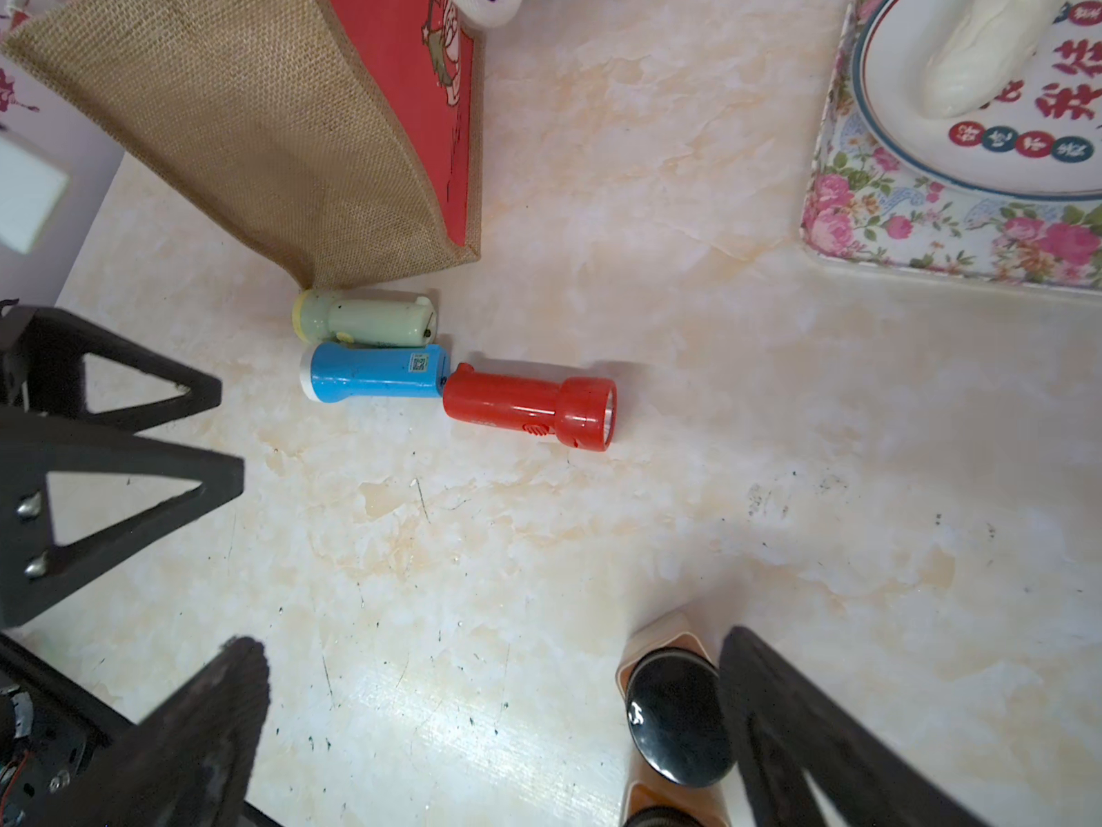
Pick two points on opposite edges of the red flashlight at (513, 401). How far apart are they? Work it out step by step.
True span ≈ 12.3 cm
Edge pixels: (444, 392), (614, 416)
Apparent span = √((614 - 444)² + (416 - 392)²) = 172 px
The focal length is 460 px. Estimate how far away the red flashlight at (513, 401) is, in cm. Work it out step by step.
Distance = focal length × true span / apparent span = 460 × 12.3 / 172 = 32.9 cm
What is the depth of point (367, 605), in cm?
35.1
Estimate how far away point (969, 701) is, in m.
0.23
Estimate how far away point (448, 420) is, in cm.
37.2
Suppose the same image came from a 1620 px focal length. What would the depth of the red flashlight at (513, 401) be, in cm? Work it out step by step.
Distance = focal length × true span / apparent span = 1620 × 12.3 / 172 = 115.8 cm
